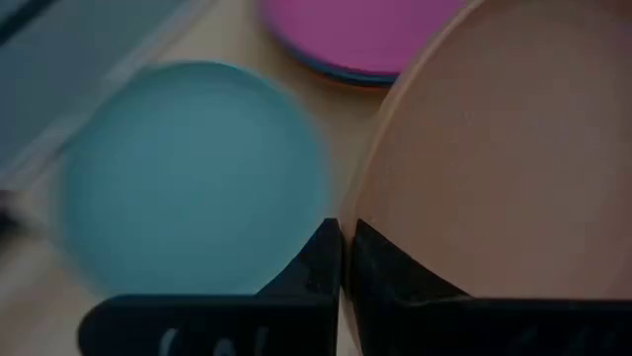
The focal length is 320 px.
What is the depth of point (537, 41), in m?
0.121
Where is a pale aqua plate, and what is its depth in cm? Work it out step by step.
Position in the image: (196, 174)
Edge pixels: (62, 179), (326, 177)
Span in the image = √((326 − 62)² + (179 − 177)²) = 264 px
True span ≈ 18.0 cm
Depth = focal length × true span ÷ span in the image = 320 × 18.0 ÷ 264 = 21.8 cm
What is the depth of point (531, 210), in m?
0.138
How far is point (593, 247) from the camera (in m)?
0.155
